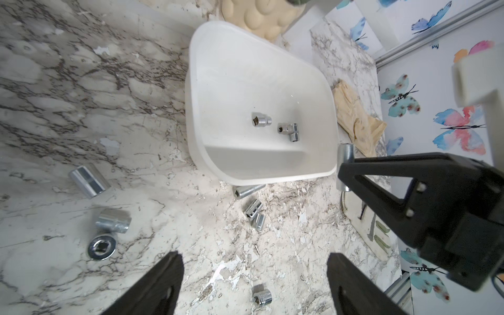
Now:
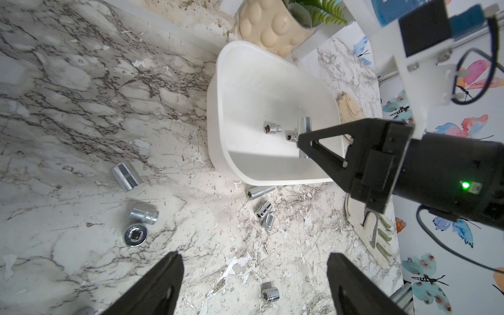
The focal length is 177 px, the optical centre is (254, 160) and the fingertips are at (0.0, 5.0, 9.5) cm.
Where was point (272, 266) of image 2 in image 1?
[264, 267]
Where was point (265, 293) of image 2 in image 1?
[257, 296]
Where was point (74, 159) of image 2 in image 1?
[25, 163]
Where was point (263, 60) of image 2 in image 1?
[248, 44]
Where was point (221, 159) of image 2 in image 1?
[200, 158]
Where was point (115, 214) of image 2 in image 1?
[79, 224]
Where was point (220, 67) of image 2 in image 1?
[195, 52]
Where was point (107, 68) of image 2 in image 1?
[62, 55]
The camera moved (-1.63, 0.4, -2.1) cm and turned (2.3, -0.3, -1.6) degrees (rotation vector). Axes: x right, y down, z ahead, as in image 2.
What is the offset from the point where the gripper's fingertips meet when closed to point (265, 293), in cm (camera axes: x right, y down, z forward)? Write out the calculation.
In image 1: (257, 296)
Lens distortion: small
With the camera's turn undone = (257, 296) rotated by (-2.3, 0.3, 1.6) degrees = (254, 308)
Shift in y = 308 - 293 = 15 px
Pixels from centre = 308 - 160 = 148 px
Depth = (focal length * move down - pixels from centre * move ahead) / shift = (177 * 0.4 - 148 * (-2.1)) / 15 = (70.8 - (-310.8)) / 15 = 381.6 / 15 = 25.4 cm
Right of the camera ~ 1.7 cm
Down from the camera ~ 17.8 cm
Offset = (right, down, depth) - fingertips = (1.7, 17.8, 25.4) - (0.0, 5.0, 9.5) = (1.7, 12.8, 15.9) cm
Would the fingertips close on that exact spot? no
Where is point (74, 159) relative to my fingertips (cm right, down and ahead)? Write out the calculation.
In image 1: (25, 163)
Lens distortion: small
With the camera's turn undone = (25, 163) rotated by (-2.3, 0.3, 1.6) degrees = (27, 164)
Shift in x = 27 - 74 = -47 px
Pixels from centre = 27 - 254 = -227 px
Depth = (focal length * move right - pixels from centre * move ahead) / shift = (177 * (-1.63) - (-227) * (-2.1)) / (-47) = (-288.51 - 476.7) / (-47) = -765.21 / (-47) = 16.3 cm
Right of the camera = (x - centre x) * depth / focal length = (74 - 254) * 16.3 / 177 = -16.6 cm
Down from the camera = (y - centre y) * depth / focal length = (159 - 160) * 16.3 / 177 = -0.1 cm
Offset = (right, down, depth) - fingertips = (-16.6, -0.1, 16.3) - (0.0, 5.0, 9.5) = (-16.6, -5.1, 6.8) cm
Would the fingertips close on that exact spot? no
